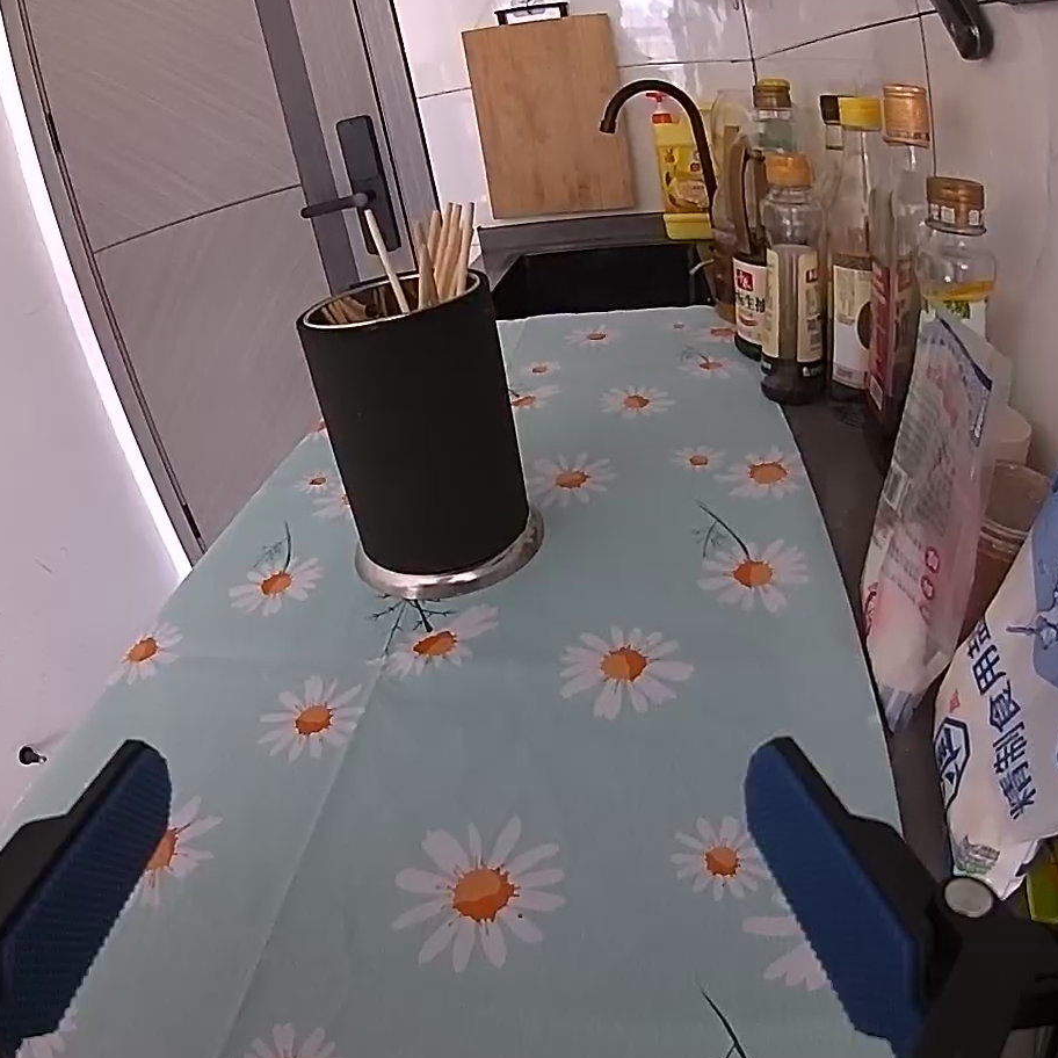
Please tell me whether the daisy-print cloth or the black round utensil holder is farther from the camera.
the black round utensil holder
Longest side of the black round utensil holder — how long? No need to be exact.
19 cm
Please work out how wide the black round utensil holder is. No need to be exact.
10 cm
